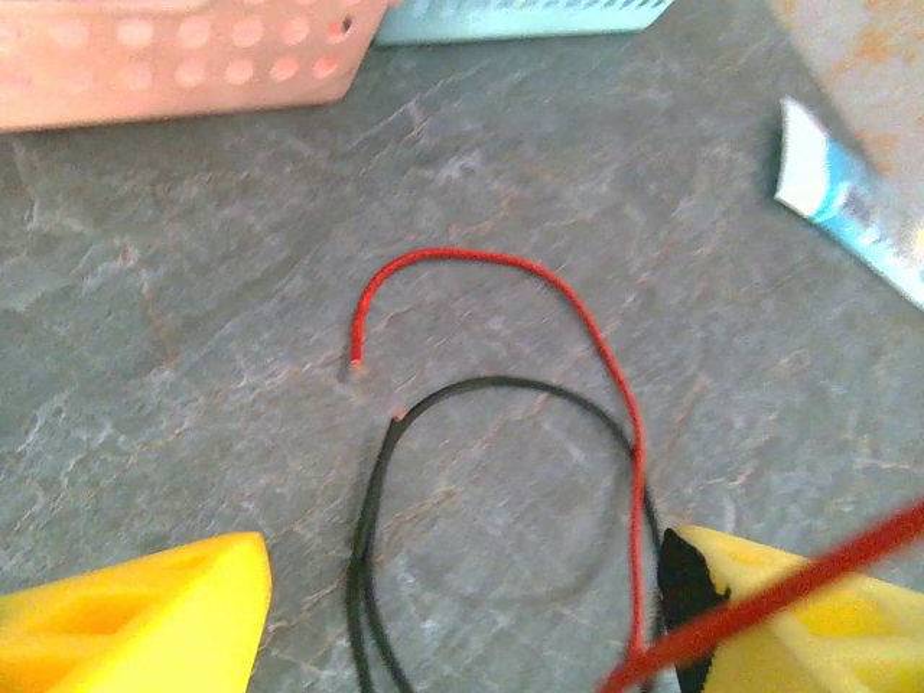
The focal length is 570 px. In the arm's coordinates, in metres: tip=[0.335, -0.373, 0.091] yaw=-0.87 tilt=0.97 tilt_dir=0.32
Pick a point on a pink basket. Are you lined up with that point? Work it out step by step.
Pink basket: at (81, 61)
Where the gripper would land if lowered vertically: (336, 576)
Error right in the image ≈ -0.085 m
Error up in the image ≈ 0.120 m
Image right, in the arm's axes = (cos(yaw), sin(yaw)) = (cos(-0.87), sin(-0.87)) = (0.645, -0.764)
Image up, in the arm's axes = (-sin(yaw), cos(yaw)) = (0.764, 0.645)
Move = error right × image right + error up × image up = -0.085 × (0.645, -0.764) + 0.120 × (0.764, 0.645) = (0.037, 0.142) m
Goal = tip + move = (0.335, -0.373) + (0.037, 0.142) = (0.372, -0.231) m
Length of the move = √(0.037² + 0.142²) = 0.147 m
Lined up (within 0.02 m)? 0.147 ≥ 0.02, so no
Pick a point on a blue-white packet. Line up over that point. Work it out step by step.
Blue-white packet: at (826, 184)
Where the gripper would land if lowered vertically: (336, 576)
Error right in the image ≈ 0.269 m
Error up in the image ≈ 0.214 m
Image right, in the arm's axes = (cos(yaw), sin(yaw)) = (cos(-0.87), sin(-0.87)) = (0.645, -0.764)
Image up, in the arm's axes = (-sin(yaw), cos(yaw)) = (0.764, 0.645)
Move = error right × image right + error up × image up = 0.269 × (0.645, -0.764) + 0.214 × (0.764, 0.645) = (0.337, -0.067) m
Goal = tip + move = (0.335, -0.373) + (0.337, -0.067) = (0.672, -0.440) m
Length of the move = √(0.337² + (-0.067)²) = 0.344 m
Lined up to begin with (within 0.02 m)? 0.344 ≥ 0.02, so no
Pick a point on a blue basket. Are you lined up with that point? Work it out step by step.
Blue basket: at (419, 20)
Where the gripper would land if lowered vertically: (336, 576)
Error right in the image ≈ 0.011 m
Error up in the image ≈ 0.205 m
Image right, in the arm's axes = (cos(yaw), sin(yaw)) = (cos(-0.87), sin(-0.87)) = (0.645, -0.764)
Image up, in the arm's axes = (-sin(yaw), cos(yaw)) = (0.764, 0.645)
Move = error right × image right + error up × image up = 0.011 × (0.645, -0.764) + 0.205 × (0.764, 0.645) = (0.164, 0.124) m
Goal = tip + move = (0.335, -0.373) + (0.164, 0.124) = (0.499, -0.249) m
Length of the move = √(0.164² + 0.124²) = 0.206 m
Lined up (within 0.02 m)? 0.206 ≥ 0.02, so no
